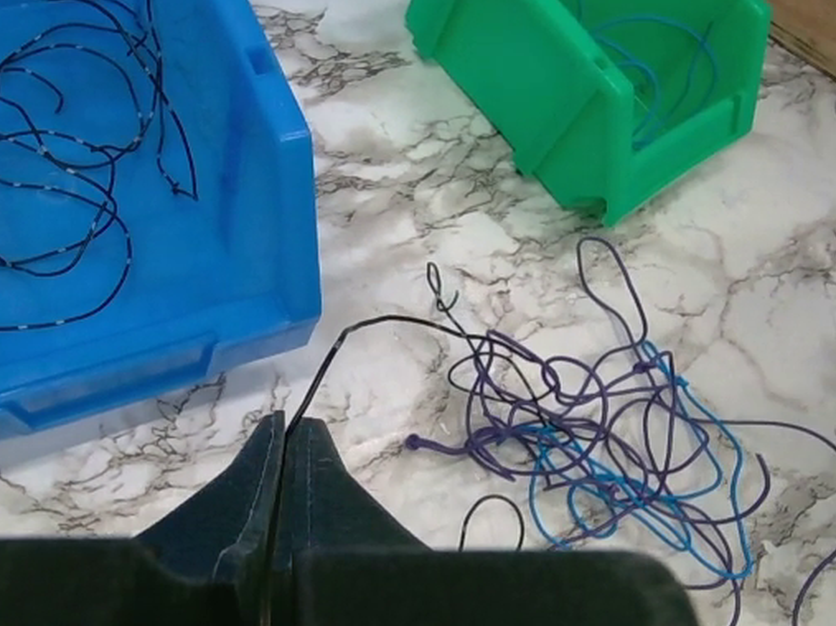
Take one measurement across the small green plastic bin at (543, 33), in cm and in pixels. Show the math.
Physical size: about 15.3 cm
Edge pixels: (462, 88), (757, 88)
Apparent size = 757 - 462 = 295 px
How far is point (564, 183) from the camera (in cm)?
33.5
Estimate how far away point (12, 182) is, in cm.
28.6
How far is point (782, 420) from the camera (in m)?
0.327
